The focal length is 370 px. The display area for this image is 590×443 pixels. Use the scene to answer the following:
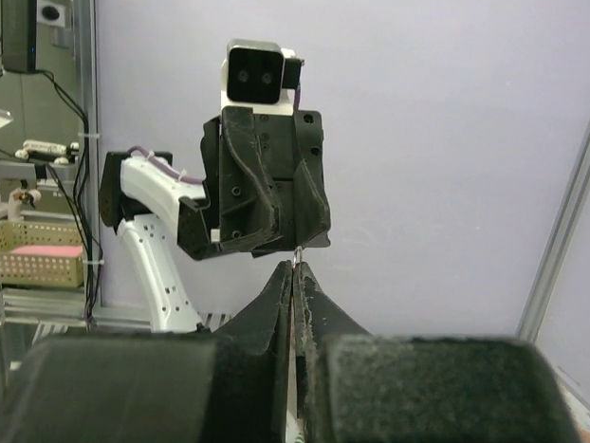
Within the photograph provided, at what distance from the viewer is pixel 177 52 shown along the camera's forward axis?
68.8 centimetres

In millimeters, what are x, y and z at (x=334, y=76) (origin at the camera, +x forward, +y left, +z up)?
(716, -76, 280)

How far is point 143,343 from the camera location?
0.034 metres

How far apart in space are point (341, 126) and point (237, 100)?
0.491 m

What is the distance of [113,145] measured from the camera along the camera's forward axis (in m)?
0.727

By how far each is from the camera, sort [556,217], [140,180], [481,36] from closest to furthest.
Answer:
[140,180] → [481,36] → [556,217]

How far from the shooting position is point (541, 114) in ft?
2.488

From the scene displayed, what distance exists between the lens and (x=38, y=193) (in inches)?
46.94

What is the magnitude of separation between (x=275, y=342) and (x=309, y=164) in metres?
0.177

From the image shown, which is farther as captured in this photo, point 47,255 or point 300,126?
point 47,255

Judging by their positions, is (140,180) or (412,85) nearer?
(140,180)

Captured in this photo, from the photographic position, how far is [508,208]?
817 millimetres

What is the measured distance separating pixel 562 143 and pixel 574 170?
68 mm

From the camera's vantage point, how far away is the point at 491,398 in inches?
1.20

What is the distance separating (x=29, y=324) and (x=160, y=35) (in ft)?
2.026

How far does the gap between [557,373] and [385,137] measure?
0.644 m

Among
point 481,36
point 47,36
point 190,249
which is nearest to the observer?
point 190,249

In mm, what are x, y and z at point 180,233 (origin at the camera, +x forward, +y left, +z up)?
(398, 122, -13)

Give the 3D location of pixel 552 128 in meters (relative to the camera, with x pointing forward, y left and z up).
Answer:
(0.768, -0.540, 0.195)

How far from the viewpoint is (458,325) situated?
89.9 cm

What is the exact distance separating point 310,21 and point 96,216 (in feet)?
1.857

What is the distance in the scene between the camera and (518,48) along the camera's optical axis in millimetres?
718

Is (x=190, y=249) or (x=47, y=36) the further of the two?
(x=47, y=36)
